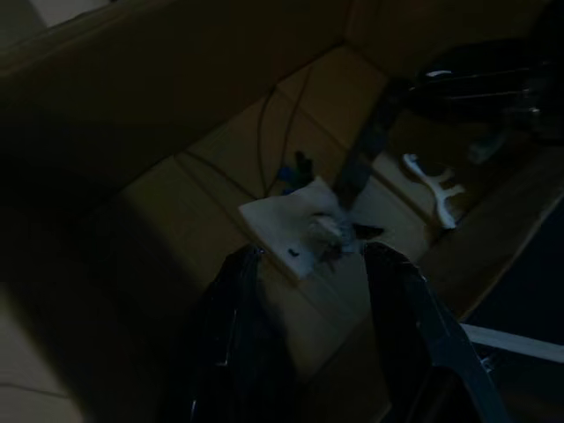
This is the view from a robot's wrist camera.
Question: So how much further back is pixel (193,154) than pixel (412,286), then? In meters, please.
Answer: 0.294 m

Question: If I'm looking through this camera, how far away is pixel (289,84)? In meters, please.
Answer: 0.427 m

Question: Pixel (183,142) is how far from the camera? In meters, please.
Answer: 0.372 m

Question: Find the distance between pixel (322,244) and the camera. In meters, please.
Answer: 0.340 m

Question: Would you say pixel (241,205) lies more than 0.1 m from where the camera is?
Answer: yes

